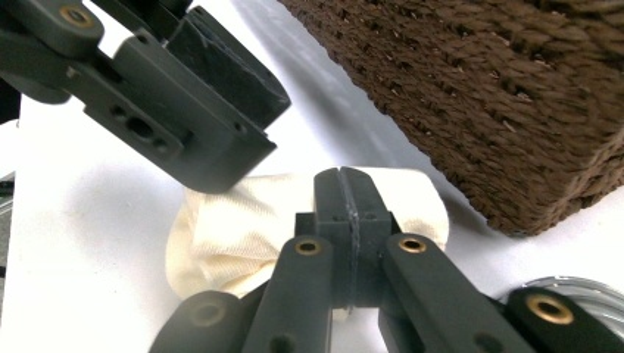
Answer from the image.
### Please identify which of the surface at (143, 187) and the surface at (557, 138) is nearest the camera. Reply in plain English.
The surface at (143, 187) and the surface at (557, 138) differ in depth, and the closer of them is the surface at (557, 138).

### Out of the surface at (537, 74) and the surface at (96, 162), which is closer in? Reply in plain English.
In the depth comparison of the surface at (537, 74) and the surface at (96, 162), the closer one is the surface at (537, 74).

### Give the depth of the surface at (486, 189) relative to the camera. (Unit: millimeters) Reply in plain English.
The z-distance from the camera to the surface at (486, 189) is 116 millimetres.

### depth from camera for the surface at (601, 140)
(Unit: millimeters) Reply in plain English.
The surface at (601, 140) sits 73 millimetres from the camera.

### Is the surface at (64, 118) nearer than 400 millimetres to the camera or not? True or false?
True

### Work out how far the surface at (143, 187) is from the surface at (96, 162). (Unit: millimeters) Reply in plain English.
The actual distance between the surface at (143, 187) and the surface at (96, 162) is close to 40 millimetres.

